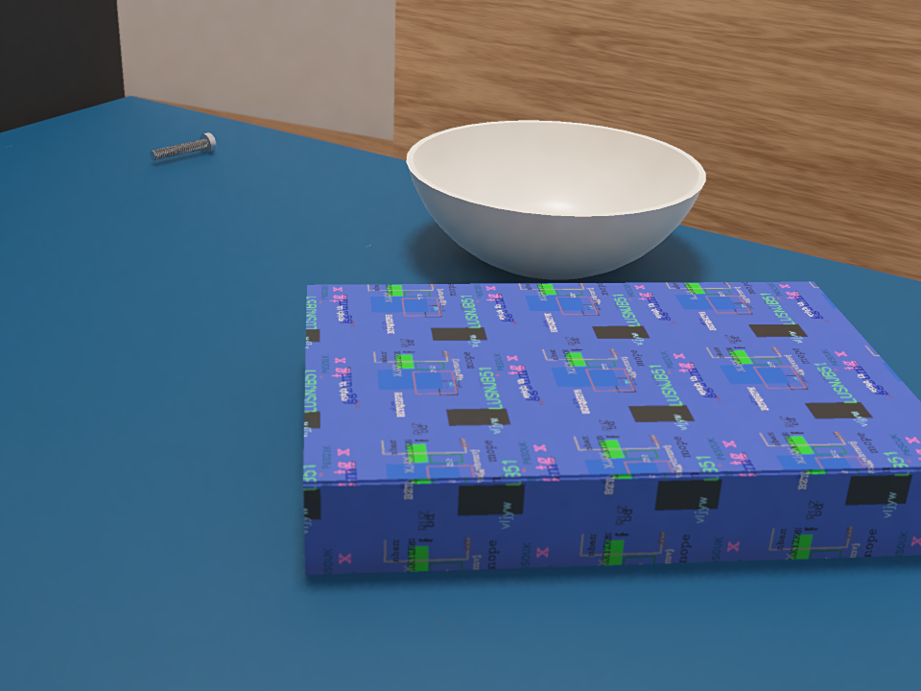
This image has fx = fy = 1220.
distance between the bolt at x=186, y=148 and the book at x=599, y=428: 15.6 inches
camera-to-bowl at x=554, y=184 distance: 24.8 inches
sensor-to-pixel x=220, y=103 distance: 145.3 inches
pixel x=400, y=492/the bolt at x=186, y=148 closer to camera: Pixel x=400, y=492
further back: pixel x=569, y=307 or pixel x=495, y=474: Pixel x=569, y=307
